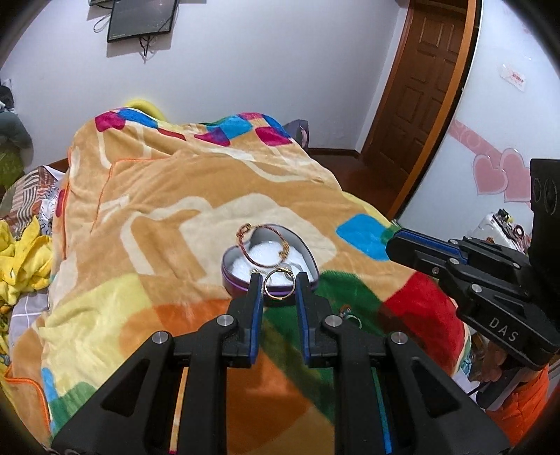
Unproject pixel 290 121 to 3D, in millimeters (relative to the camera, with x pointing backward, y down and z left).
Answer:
(-1607, -841, -80)

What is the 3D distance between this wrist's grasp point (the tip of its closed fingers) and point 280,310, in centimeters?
9.5

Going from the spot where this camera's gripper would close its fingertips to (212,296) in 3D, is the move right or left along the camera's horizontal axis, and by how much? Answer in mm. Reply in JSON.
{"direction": "left", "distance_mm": 70}

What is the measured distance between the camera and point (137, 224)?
236mm

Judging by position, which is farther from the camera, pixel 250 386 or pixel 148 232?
pixel 148 232

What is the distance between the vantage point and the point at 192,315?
17.9cm

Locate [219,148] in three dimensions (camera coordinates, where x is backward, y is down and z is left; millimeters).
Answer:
(-630, -242, 190)

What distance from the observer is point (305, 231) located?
1.018 ft

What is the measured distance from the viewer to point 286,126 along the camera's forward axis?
1.476 m

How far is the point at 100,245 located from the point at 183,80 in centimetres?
127.3

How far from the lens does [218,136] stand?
686mm

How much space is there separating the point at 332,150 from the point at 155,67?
1.750 m

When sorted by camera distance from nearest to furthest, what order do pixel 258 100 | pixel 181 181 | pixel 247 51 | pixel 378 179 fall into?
1. pixel 181 181
2. pixel 247 51
3. pixel 258 100
4. pixel 378 179

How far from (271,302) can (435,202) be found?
119.0cm

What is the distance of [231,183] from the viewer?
1.109 ft

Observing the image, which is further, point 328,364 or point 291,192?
point 291,192

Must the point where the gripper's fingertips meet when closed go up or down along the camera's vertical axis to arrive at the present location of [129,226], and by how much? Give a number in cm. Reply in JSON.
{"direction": "up", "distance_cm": 3.3}

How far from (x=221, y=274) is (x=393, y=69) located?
2257 mm

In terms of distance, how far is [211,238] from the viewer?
0.266 metres

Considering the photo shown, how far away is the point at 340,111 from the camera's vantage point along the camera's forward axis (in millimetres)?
1734

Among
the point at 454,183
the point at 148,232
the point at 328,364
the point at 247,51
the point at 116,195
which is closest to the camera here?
the point at 328,364

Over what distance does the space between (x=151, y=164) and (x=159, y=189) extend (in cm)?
16.0

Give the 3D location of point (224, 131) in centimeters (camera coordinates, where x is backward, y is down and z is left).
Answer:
(-69.5, -33.3, 19.7)

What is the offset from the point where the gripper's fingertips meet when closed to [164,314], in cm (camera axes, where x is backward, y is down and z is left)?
(-2.7, 4.3, 10.1)

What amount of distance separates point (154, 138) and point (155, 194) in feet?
0.918

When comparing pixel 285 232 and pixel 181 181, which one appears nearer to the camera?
pixel 285 232

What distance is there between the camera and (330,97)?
5.188ft
